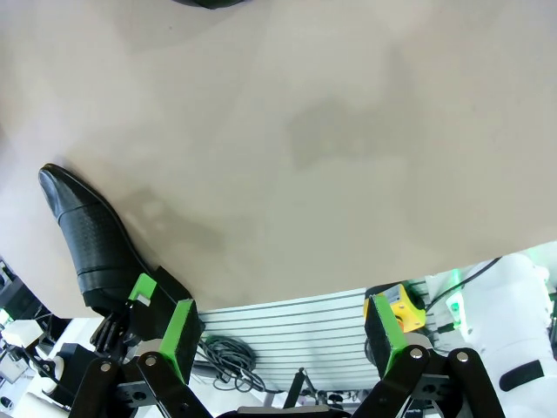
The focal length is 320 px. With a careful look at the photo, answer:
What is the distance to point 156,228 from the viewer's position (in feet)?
1.134

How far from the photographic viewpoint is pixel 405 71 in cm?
18.8

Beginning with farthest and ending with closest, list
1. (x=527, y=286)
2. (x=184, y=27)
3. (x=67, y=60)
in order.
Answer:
(x=527, y=286)
(x=67, y=60)
(x=184, y=27)

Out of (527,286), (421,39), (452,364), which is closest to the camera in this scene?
(452,364)

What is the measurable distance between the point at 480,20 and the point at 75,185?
0.417 meters

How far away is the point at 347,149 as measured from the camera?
9.22 inches

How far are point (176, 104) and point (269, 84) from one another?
0.085 metres

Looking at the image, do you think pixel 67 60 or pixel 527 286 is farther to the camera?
pixel 527 286

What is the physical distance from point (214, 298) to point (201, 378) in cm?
71.2

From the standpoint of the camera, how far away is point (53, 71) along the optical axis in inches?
9.86

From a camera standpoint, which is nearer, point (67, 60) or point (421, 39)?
point (421, 39)

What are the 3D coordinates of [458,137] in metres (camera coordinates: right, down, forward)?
(0.133, -0.058, 0.203)

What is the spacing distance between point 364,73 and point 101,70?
23.1cm

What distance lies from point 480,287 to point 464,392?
395mm

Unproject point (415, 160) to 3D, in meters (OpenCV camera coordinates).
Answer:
(0.105, -0.042, 0.224)

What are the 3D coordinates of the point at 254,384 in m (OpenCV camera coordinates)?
(-0.066, 0.470, 0.792)

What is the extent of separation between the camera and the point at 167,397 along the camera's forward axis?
0.246ft

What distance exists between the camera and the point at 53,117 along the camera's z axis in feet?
0.944

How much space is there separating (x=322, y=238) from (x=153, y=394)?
0.229 metres

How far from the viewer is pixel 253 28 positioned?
0.195 meters

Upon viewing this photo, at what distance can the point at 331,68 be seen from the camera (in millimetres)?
201

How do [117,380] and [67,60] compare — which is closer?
[117,380]

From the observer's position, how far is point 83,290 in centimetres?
31.2
